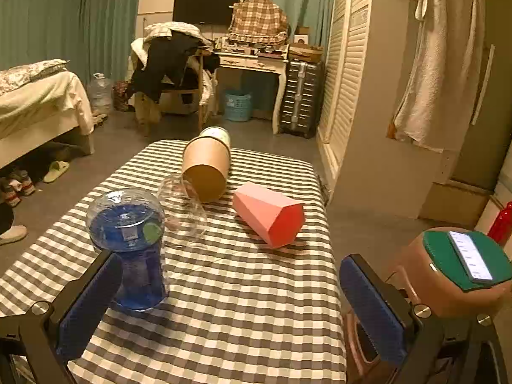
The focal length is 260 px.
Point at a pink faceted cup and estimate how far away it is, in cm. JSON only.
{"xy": [268, 213], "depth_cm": 32.3}
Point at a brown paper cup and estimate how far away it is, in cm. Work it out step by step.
Position in the image: (207, 164)
Endpoints: (181, 167), (227, 171)
Apparent span = sqrt((227 - 181)**2 + (171 - 167)**2) = 46 px
Actual span ~ 7.2 cm
Distance from the camera = focal length * actual span / apparent span = 260 * 7.2 / 46 = 40.7 cm
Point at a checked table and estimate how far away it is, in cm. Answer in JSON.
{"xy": [232, 317], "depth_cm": 23.9}
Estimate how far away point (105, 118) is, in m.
2.48
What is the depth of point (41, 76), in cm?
110.3
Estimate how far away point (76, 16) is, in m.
2.63
